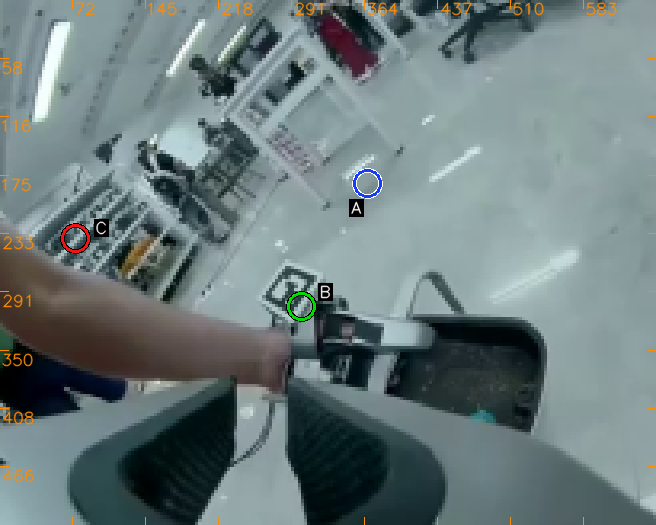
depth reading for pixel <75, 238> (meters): 2.15
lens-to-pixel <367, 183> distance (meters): 1.31
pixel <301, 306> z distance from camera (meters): 0.27
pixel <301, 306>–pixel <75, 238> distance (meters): 3.29
